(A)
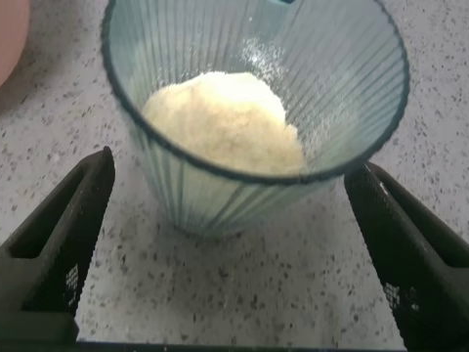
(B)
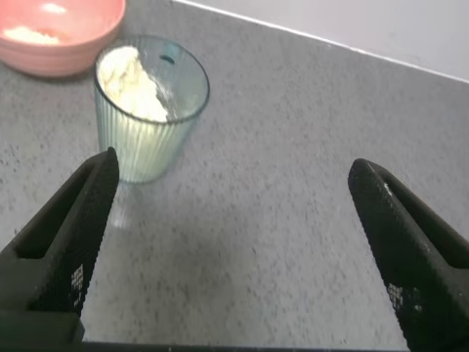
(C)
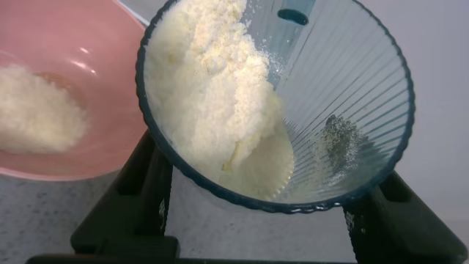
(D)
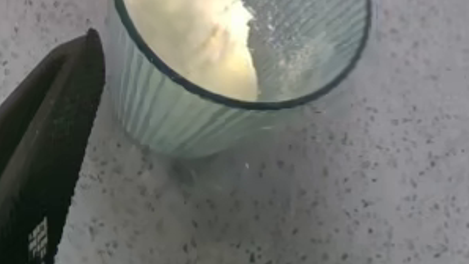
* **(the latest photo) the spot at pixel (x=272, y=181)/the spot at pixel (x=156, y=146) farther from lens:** The spot at pixel (x=272, y=181).
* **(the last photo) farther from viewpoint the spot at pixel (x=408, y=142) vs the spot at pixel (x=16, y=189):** The spot at pixel (x=408, y=142).
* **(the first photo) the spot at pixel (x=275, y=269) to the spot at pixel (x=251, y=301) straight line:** 22 millimetres.
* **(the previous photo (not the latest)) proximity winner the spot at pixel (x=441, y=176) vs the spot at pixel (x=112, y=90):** The spot at pixel (x=112, y=90).
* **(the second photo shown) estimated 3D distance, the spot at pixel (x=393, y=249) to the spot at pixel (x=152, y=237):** 221 millimetres.
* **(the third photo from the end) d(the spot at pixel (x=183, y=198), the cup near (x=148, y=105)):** 95 millimetres.
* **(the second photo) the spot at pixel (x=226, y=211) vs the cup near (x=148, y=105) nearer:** The cup near (x=148, y=105).
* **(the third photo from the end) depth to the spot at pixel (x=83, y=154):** 288 millimetres.
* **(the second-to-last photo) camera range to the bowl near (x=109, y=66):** 219 millimetres.
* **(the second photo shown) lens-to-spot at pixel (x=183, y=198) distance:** 307 millimetres.
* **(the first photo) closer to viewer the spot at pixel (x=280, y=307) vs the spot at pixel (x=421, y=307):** The spot at pixel (x=421, y=307).
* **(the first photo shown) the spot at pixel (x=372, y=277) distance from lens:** 182 millimetres.
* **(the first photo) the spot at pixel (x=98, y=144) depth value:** 178 millimetres.
